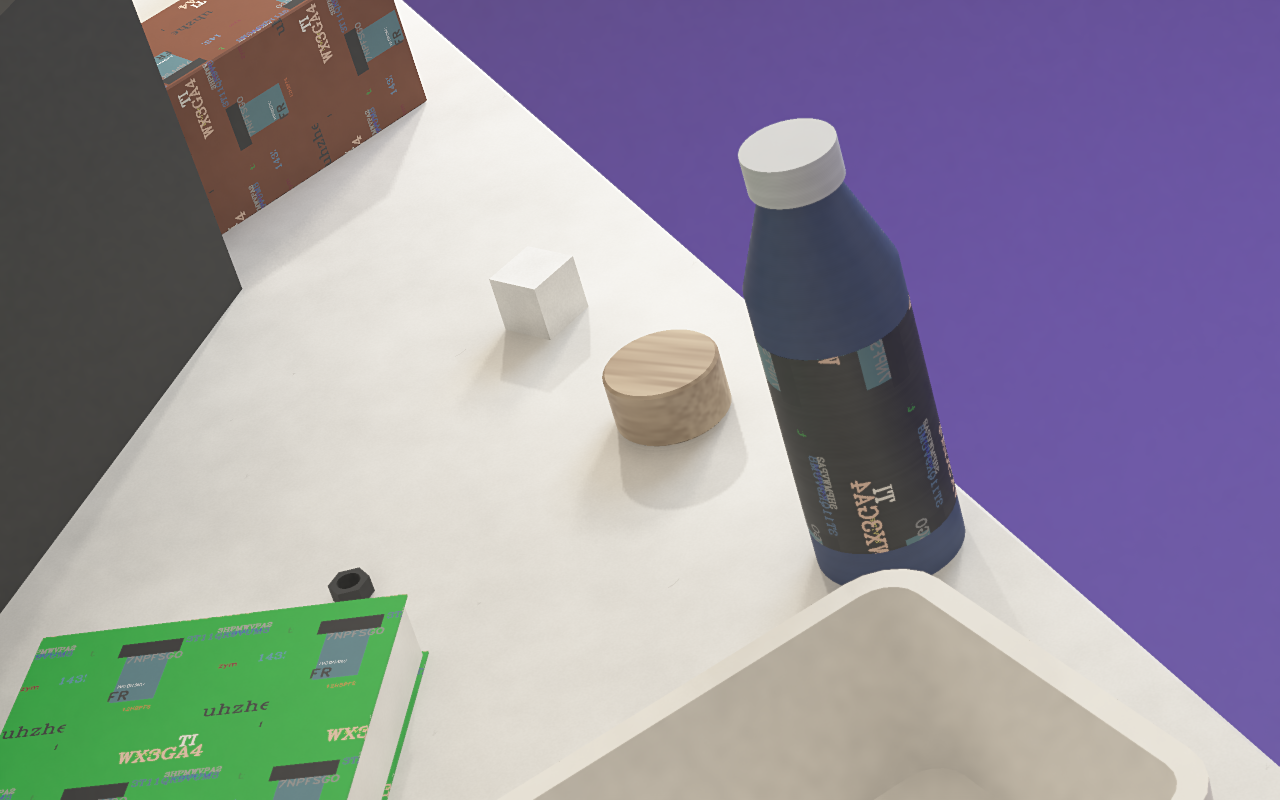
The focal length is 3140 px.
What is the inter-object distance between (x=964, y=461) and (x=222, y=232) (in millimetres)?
913

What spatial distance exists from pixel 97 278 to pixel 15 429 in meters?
0.076

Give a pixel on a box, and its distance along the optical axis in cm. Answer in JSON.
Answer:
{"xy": [279, 89], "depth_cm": 129.9}

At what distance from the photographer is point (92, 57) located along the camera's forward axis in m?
1.163

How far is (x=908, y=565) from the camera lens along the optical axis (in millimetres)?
989

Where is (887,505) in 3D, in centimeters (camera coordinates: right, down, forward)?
(7.7, 3.3, 97.6)

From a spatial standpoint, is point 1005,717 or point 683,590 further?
point 683,590

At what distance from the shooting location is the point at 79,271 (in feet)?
3.790

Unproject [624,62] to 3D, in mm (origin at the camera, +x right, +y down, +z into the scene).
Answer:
(-13, -293, 2721)

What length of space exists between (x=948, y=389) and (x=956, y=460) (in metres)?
0.086

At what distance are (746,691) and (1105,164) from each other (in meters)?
1.572

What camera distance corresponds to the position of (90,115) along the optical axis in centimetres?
116.2

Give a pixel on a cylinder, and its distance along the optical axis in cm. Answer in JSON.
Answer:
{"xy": [667, 387], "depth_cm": 108.1}

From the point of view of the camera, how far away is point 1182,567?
6.453ft

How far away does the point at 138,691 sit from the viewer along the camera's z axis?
1007 mm

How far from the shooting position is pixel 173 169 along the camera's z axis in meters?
1.213

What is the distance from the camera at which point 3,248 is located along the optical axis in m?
1.112

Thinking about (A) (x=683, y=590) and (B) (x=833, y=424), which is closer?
(B) (x=833, y=424)

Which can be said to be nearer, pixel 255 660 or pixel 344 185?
pixel 255 660
